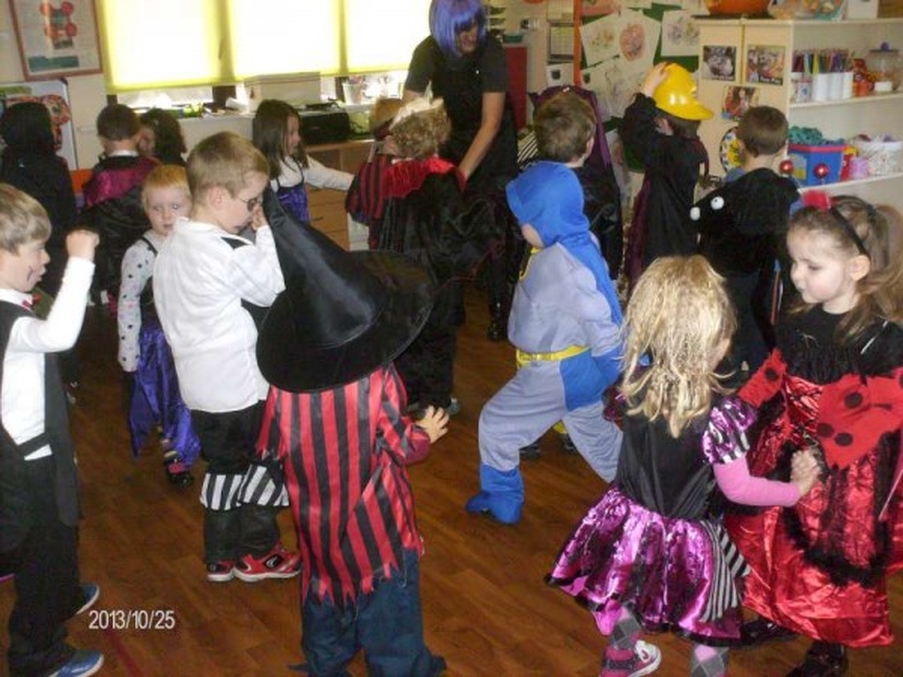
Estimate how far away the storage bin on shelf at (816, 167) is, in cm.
472.3
